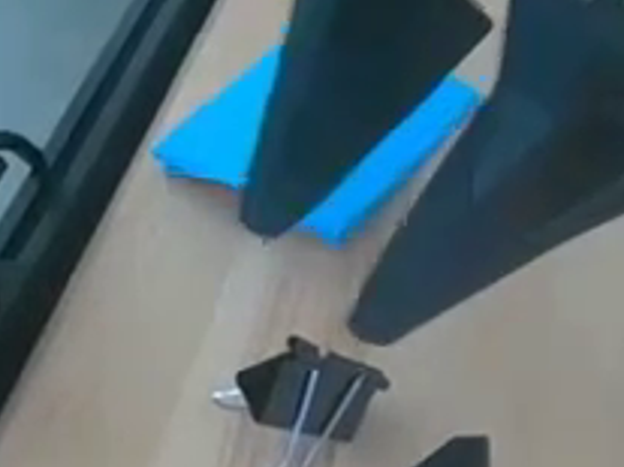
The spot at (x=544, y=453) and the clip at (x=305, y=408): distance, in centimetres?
Roughly 6.0 cm.

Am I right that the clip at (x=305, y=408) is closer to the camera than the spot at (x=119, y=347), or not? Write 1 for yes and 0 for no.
1

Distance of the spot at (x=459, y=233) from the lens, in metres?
Roughly 0.178 m from the viewpoint.

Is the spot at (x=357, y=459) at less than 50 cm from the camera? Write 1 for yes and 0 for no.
1

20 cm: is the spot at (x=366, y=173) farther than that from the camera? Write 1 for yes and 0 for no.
1

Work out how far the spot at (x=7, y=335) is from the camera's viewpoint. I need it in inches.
Depth: 11.5 in.

